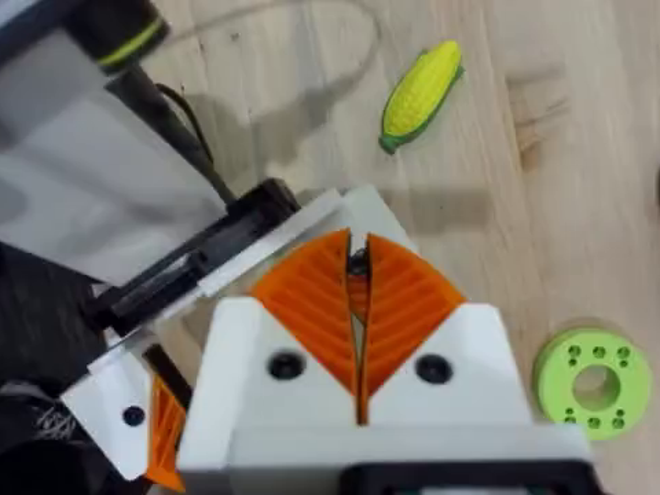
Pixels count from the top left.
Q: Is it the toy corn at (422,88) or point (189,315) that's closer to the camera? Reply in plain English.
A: It looks like the toy corn at (422,88) is nearer.
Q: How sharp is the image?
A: The image is somewhat soft and blurry.
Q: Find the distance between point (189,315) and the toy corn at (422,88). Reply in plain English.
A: Estimated: 255 millimetres.
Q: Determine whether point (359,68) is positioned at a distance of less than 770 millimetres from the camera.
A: Yes
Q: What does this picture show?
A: A white gripper with orange ribbed fingers is above a light wooden surface that holds a yellow and green toy corn and a green ring with holes in it, with other white and black equipment at the left.
